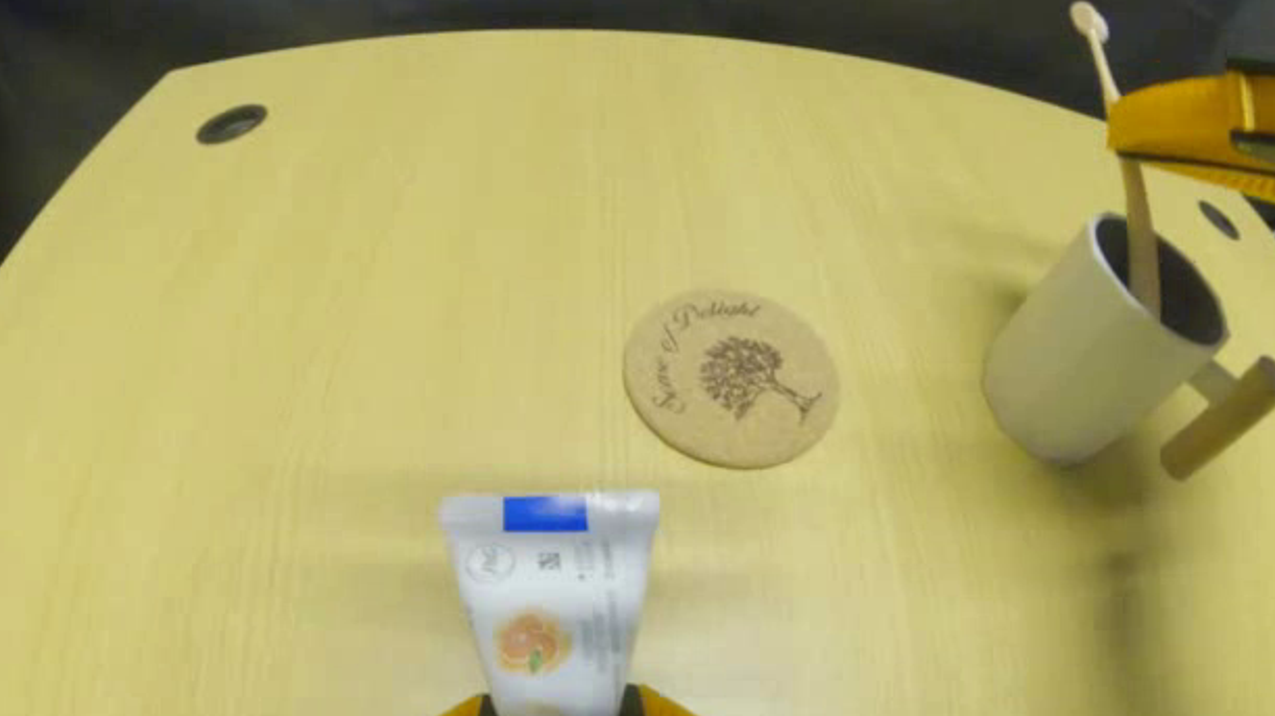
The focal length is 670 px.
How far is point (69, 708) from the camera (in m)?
0.20
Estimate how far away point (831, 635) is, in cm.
22.8
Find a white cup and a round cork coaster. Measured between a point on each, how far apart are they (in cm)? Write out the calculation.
White cup: pixel (1092, 358), depth ≈ 21.1 cm
Round cork coaster: pixel (731, 374), depth ≈ 29.2 cm
Offset across the image ≈ 14.4 cm
Depth offset = 29.2 - 21.1 = 8.1 cm
Total distance = √(offset across the image² + depth offset²) = √(14.4² + 8.1²) = 16.5 cm
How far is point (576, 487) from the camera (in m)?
0.27
